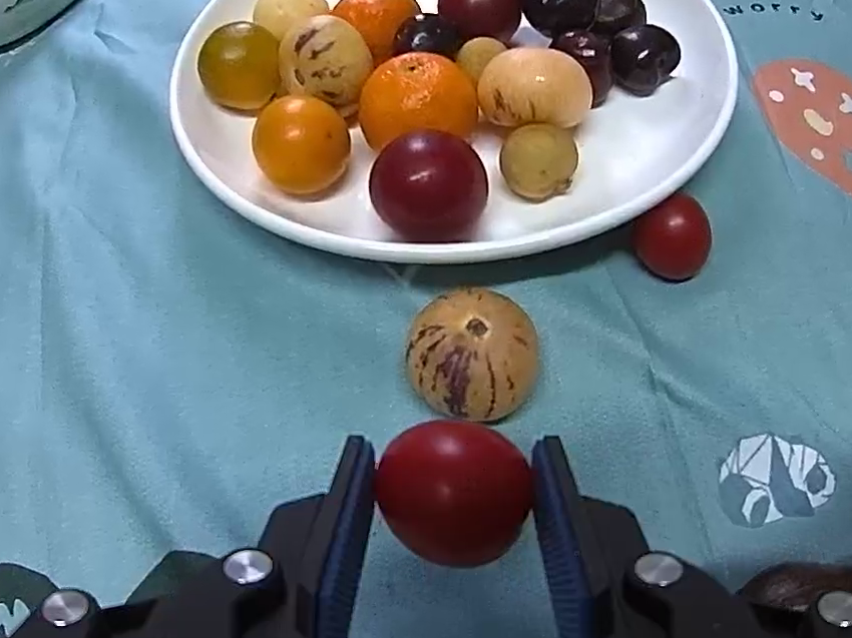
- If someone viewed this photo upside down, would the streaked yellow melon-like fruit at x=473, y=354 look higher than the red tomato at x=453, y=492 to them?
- No.
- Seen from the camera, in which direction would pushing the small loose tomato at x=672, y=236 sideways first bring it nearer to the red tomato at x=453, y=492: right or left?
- Left.
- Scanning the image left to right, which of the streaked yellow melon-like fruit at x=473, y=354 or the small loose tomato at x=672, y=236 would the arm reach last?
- The small loose tomato.
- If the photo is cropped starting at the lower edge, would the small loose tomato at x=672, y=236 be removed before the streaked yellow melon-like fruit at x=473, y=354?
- No.
